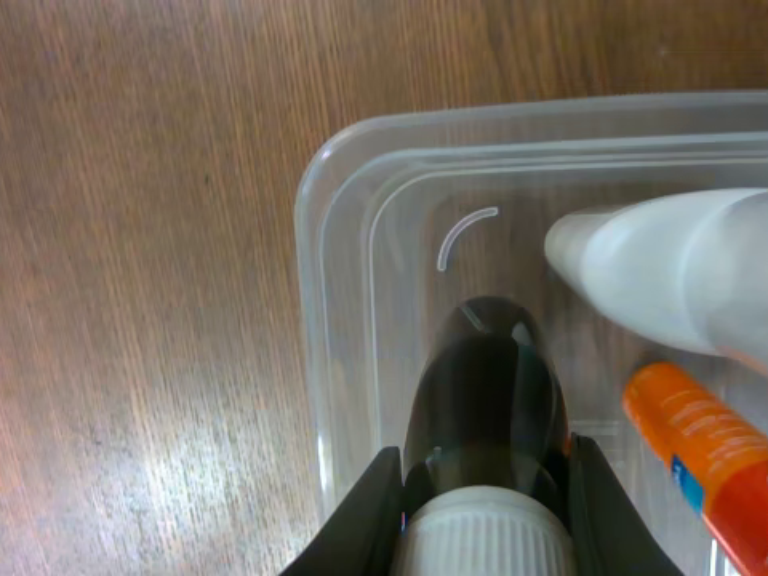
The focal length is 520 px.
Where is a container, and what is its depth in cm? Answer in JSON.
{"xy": [436, 191], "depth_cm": 19.7}
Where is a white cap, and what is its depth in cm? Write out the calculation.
Position in the image: (482, 533)
Edge pixels: (404, 531), (565, 531)
Apparent size = 565 − 404 = 161 px
Actual size ≈ 2.0 cm
Depth = focal length × actual size / apparent size = 520 × 2.0 / 161 = 6.5 cm
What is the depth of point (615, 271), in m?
0.099
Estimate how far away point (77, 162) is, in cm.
20.6
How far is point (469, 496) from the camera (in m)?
0.070
